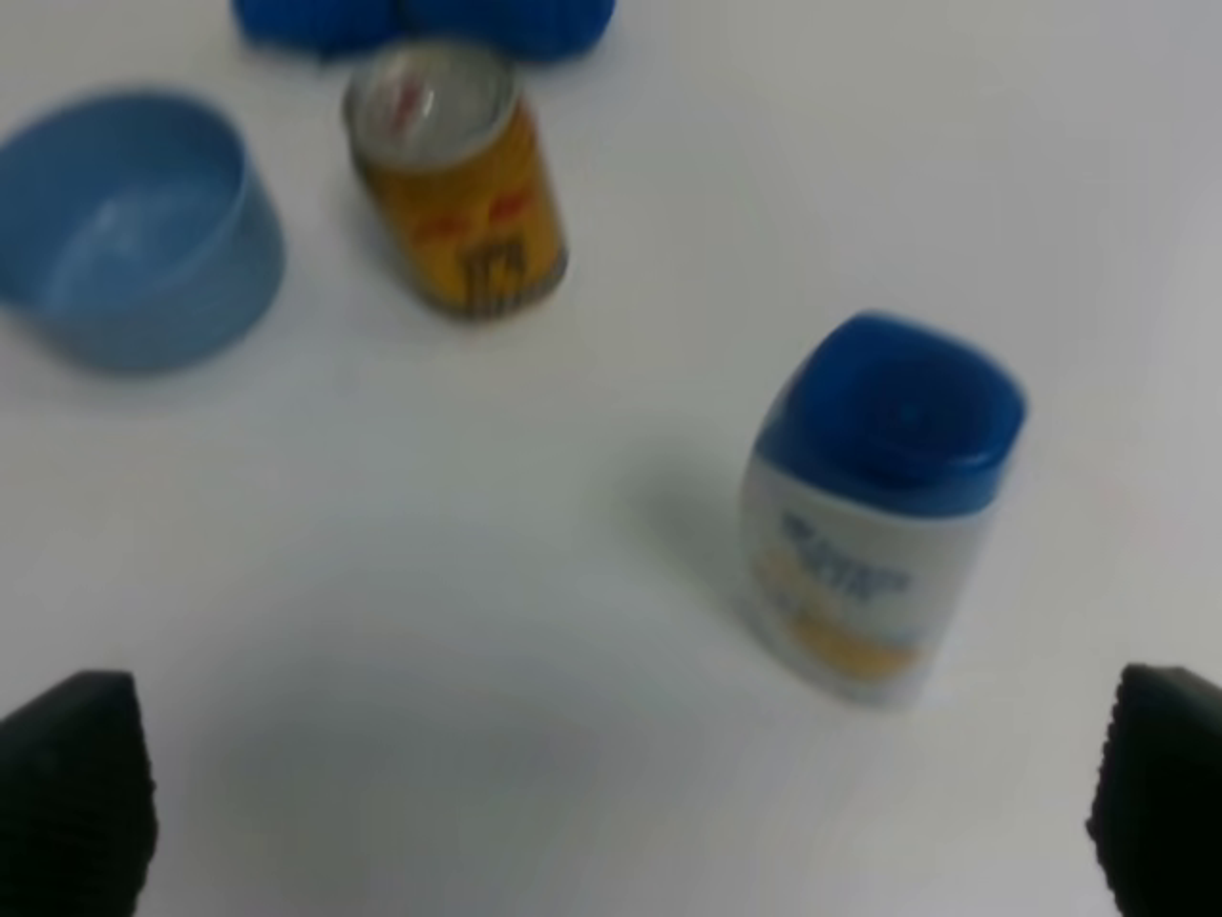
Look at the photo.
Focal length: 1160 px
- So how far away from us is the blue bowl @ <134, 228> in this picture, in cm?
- Roughly 49.1 cm from the viewpoint.
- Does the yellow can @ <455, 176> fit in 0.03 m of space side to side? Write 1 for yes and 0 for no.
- 0
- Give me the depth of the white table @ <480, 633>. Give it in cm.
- The white table @ <480, 633> sits about 38.8 cm away.
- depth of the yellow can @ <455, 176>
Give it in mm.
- The depth is 385 mm.
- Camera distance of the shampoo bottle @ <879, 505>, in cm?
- About 23.9 cm.
